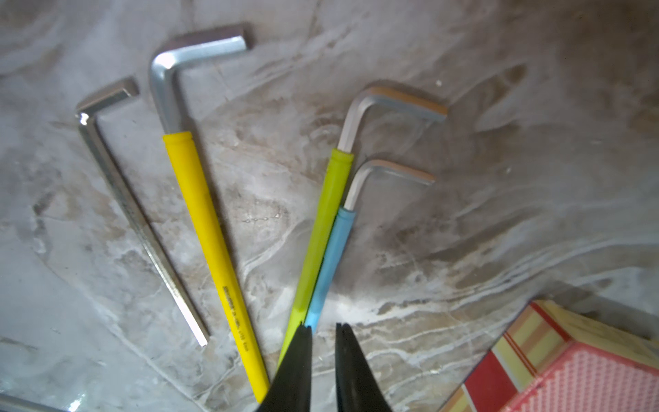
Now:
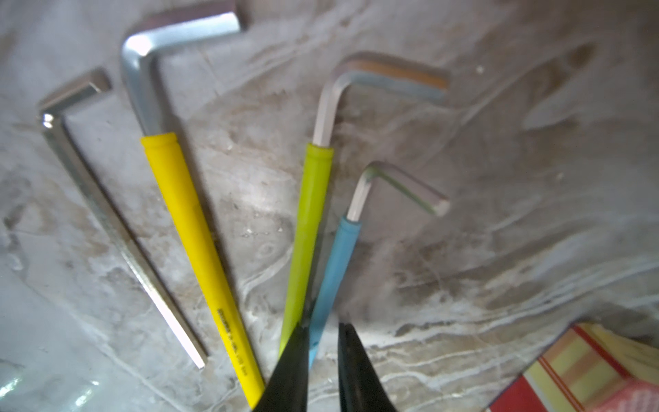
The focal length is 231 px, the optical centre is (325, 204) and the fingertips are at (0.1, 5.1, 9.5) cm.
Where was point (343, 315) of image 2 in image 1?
[332, 294]
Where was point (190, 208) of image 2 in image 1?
[202, 197]
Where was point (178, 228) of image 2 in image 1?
[192, 215]
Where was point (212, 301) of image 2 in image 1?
[219, 281]
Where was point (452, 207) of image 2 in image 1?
[422, 196]
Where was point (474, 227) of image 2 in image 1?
[441, 213]
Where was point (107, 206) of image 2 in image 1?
[128, 194]
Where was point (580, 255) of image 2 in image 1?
[531, 239]
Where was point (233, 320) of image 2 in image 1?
[236, 298]
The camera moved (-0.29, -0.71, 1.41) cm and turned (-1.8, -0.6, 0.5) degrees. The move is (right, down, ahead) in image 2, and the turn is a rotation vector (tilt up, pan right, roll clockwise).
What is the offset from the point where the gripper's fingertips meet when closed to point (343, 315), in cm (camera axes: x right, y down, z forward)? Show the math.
Same point in image 1: (332, 294)
Lens distortion: small
Without the rotation = (332, 294) rotated by (1.8, 0.6, -0.5) degrees = (335, 286)
Parallax in y = 286 − 315 = -29 px
Pixels from centre = 286 − 204 = 82 px
Depth = (focal length × move down − pixels from centre × move ahead) / parallax = (231 × (-0.71) − 82 × 1.41) / (-29) = (-164.01 − 115.62) / (-29) = -279.63 / (-29) = 9.6 cm
Right of the camera ≈ 0.8 cm
Down from the camera ≈ 4.3 cm
Offset = (right, down, depth) − fingertips = (0.8, 4.3, 9.6) − (0.1, 5.1, 9.5) = (0.7, -0.8, 0.1) cm
If I closed now, would that point be between the fingertips? yes
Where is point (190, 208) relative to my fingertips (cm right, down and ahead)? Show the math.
Same point in image 1: (202, 197)
Lens distortion: small
Without the rotation = (202, 197) rotated by (1.8, 0.6, -0.5) degrees = (205, 191)
Parallax in y = 191 − 208 = -17 px
Pixels from centre = 191 − 204 = -13 px
Depth = (focal length × move down − pixels from centre × move ahead) / parallax = (231 × (-0.71) − (-13) × 1.41) / (-17) = (-164.01 − (-18.33)) / (-17) = -145.68 / (-17) = 8.6 cm
Right of the camera = (x − centre x) × depth / focal length = (190 − 325) × 8.6 / 231 = -5.0 cm
Down from the camera = (y − centre y) × depth / focal length = (208 − 204) × 8.6 / 231 = 0.1 cm
Offset = (right, down, depth) − fingertips = (-5.0, 0.1, 8.6) − (0.1, 5.1, 9.5) = (-5.1, -5.0, -0.9) cm
If I closed now, would that point be between the fingertips? no
